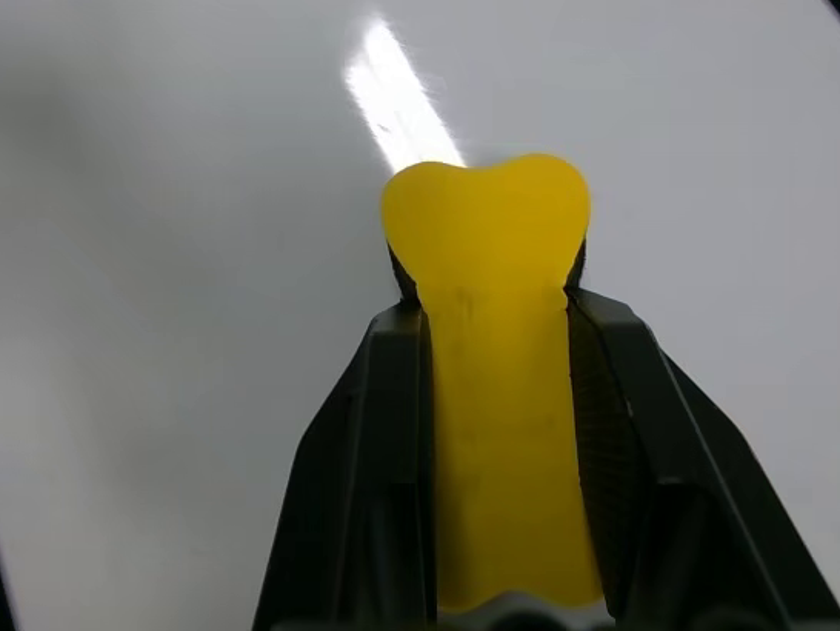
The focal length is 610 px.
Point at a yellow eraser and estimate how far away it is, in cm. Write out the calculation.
Location: (490, 356)
Edge pixels: (484, 168), (500, 594)
Size in pixels = √((500 - 484)² + (594 - 168)²) = 426 px
Real size ≈ 6.1 cm
Distance = focal length · real size / size in pixels = 610 · 6.1 / 426 = 8.7 cm
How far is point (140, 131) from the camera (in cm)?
12.6
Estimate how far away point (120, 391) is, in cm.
11.4
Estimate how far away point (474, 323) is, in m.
0.089
